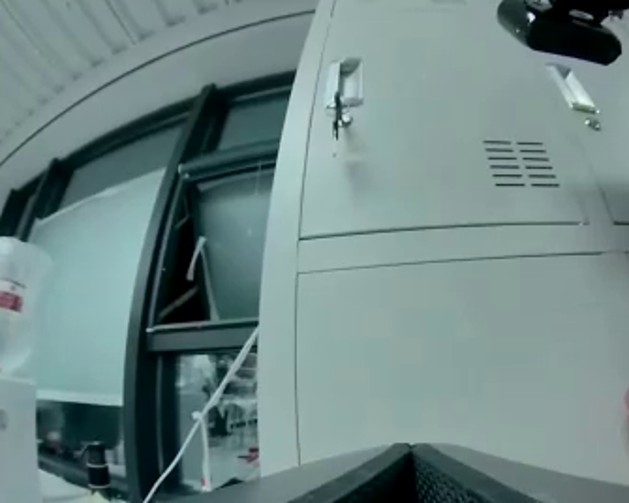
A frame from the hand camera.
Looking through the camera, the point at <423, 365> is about 17.1 cm away.
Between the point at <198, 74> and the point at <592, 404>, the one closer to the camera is the point at <592, 404>.
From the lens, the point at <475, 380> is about 15.5 cm away.
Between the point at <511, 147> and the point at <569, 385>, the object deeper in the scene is the point at <511, 147>.
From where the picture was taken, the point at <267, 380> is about 19.9 cm away.
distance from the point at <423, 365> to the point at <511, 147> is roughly 22.8 cm
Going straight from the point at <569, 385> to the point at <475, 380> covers 7.4 cm.
